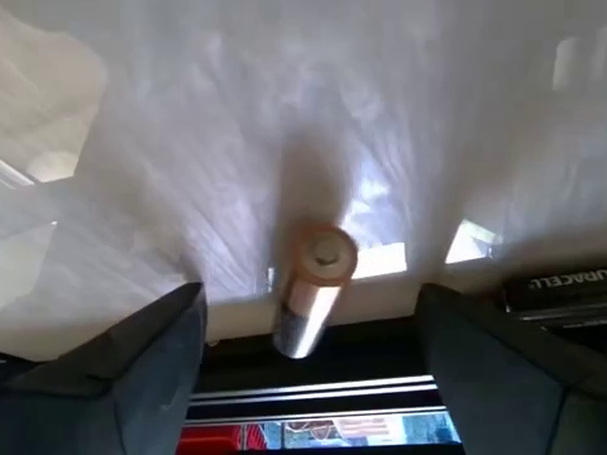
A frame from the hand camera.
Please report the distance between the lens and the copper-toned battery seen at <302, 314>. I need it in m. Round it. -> 0.10m.
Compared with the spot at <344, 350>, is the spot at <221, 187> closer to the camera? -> Yep.
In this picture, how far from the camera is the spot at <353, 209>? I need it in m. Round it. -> 0.09m.
